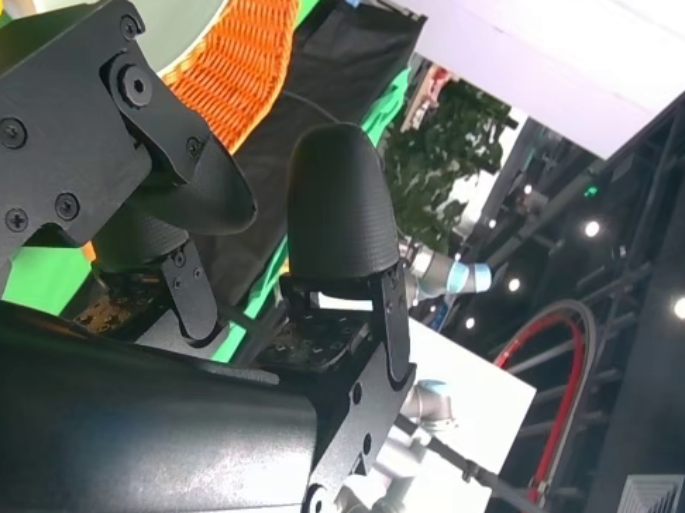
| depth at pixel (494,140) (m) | 4.54 |
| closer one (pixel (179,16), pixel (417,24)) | pixel (179,16) |
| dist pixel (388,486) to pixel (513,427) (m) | 0.60 |
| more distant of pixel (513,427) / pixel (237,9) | pixel (513,427) |
